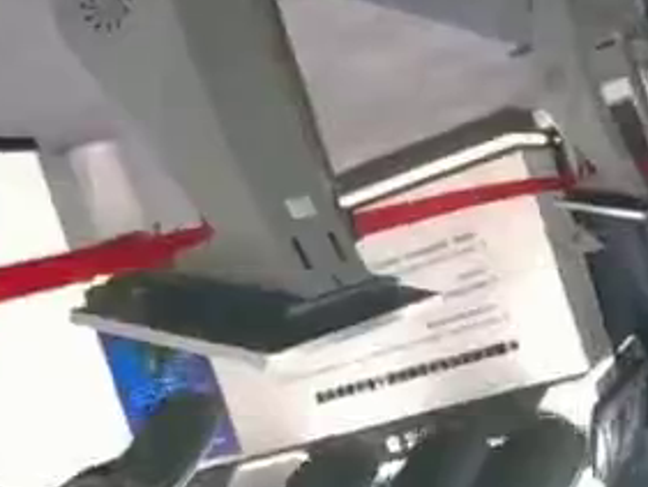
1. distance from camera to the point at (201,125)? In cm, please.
Looks like 134.1 centimetres.
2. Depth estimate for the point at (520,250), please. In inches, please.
I'd estimate 315.9 inches.
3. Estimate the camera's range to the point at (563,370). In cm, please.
Approximately 800.6 centimetres.
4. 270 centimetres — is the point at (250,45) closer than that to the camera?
yes
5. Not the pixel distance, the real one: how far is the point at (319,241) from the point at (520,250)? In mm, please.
Just about 6825 millimetres.
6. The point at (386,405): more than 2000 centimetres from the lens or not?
no
